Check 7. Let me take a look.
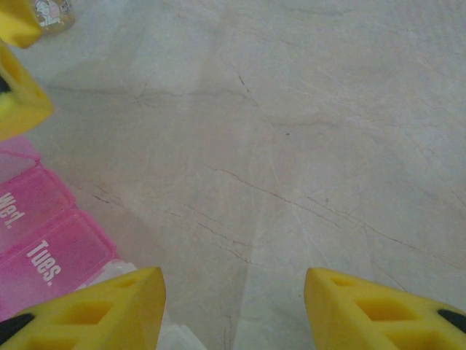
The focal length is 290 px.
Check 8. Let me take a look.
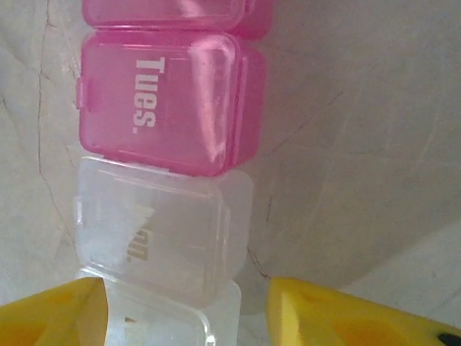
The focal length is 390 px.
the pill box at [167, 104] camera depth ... 0.080m
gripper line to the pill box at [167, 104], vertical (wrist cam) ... 0.046m up
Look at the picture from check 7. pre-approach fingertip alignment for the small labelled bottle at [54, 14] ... 0.126m to the left, 0.086m up
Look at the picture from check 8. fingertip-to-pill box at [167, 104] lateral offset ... 0.004m to the left
